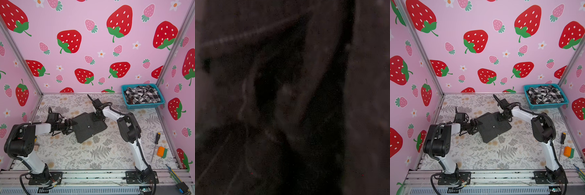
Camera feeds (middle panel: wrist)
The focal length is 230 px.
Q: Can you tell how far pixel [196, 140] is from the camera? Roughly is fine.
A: around 77 mm
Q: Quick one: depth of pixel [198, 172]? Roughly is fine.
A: around 79 mm
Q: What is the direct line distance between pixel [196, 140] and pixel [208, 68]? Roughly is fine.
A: around 23 mm
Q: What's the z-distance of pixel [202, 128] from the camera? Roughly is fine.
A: around 74 mm
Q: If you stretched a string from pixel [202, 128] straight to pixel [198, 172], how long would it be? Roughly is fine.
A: around 15 mm
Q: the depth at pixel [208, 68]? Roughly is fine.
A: around 69 mm
